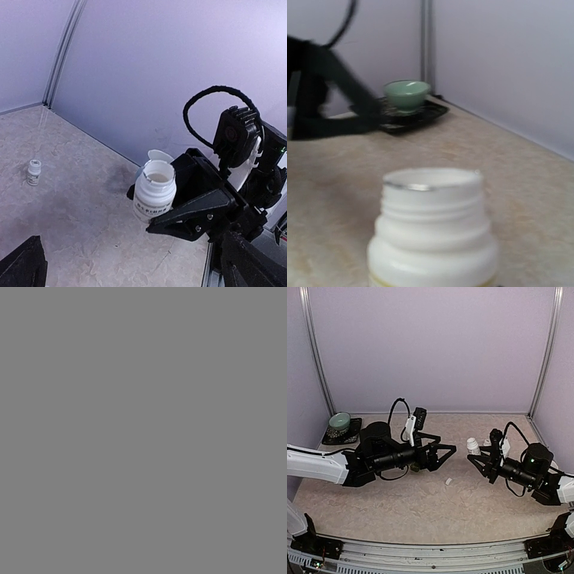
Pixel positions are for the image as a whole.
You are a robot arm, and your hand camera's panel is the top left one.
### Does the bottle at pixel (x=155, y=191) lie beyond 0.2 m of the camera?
Nope

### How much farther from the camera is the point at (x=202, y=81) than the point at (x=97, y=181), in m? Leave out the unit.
0.084

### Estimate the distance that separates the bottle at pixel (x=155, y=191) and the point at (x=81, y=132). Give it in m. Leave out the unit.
0.570

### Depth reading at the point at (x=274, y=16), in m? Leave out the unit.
0.457

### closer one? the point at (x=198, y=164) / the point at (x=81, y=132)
point at (x=198, y=164)

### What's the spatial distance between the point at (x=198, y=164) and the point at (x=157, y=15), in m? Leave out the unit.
0.546

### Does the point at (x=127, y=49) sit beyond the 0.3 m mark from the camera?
Yep

